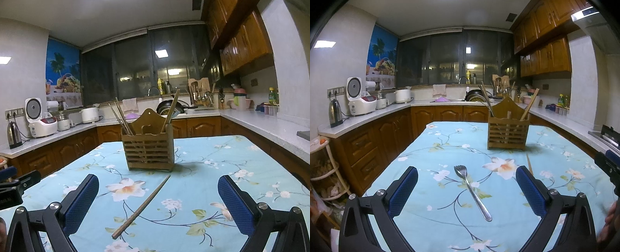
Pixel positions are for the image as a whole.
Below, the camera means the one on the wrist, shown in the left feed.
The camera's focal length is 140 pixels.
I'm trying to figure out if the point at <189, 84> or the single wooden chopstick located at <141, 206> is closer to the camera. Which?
The single wooden chopstick located at <141, 206>

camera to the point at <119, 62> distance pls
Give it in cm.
219 centimetres

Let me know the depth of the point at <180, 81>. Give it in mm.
2029 millimetres

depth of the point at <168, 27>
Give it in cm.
192 centimetres

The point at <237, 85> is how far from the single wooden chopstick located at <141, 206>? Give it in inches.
83 inches

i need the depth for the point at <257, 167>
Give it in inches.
13 inches

